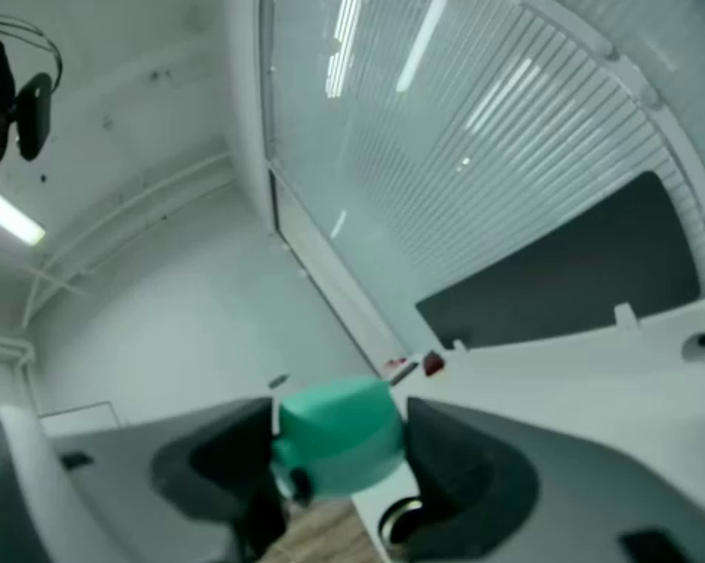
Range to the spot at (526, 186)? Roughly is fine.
Around 390 millimeters.
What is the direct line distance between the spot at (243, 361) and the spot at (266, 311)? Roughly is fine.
Around 600 millimeters.
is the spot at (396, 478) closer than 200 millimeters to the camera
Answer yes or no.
No.
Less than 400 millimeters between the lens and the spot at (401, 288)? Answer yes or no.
No.
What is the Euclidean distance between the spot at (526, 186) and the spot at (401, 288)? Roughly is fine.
Around 639 millimeters.
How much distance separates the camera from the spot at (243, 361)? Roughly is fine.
Around 2010 millimeters.
